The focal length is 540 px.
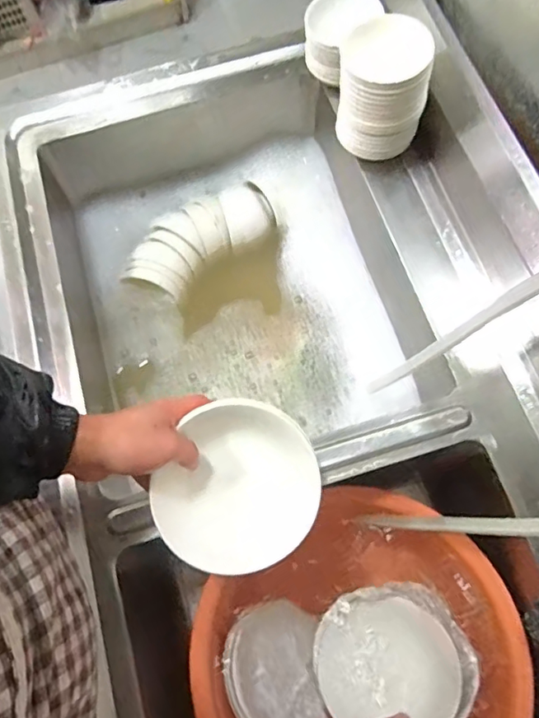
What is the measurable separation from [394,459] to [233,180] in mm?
536

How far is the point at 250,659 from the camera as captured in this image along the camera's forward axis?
65.4 cm

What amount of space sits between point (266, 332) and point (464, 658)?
1.564ft

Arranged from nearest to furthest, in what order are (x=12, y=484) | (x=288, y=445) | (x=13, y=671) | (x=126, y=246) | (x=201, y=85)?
(x=13, y=671), (x=12, y=484), (x=288, y=445), (x=201, y=85), (x=126, y=246)

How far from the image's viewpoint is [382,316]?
0.823 m

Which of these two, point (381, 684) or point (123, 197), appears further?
point (123, 197)

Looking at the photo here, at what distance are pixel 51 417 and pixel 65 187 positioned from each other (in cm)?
54.4

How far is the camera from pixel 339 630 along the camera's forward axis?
650 millimetres

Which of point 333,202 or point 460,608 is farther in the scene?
point 333,202

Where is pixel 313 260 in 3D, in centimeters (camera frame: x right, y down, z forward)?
(6.9, -15.6, 84.3)

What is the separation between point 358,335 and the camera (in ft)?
2.635

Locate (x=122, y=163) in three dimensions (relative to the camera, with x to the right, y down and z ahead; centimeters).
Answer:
(-23.0, -30.6, 82.3)

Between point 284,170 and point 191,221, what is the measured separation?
173 millimetres

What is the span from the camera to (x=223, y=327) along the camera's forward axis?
81.1 centimetres

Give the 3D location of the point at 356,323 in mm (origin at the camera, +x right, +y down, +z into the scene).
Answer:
(131, -55, 812)

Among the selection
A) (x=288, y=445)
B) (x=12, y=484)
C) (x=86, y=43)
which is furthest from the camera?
(x=86, y=43)

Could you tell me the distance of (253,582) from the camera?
2.157 ft

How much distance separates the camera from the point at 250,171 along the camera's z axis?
87.2 cm

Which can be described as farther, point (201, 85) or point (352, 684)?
point (201, 85)

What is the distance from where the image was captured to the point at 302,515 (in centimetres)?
49.2

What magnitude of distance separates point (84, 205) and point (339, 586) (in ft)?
2.239

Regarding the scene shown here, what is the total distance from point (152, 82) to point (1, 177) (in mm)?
252

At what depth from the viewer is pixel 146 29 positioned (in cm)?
180.7
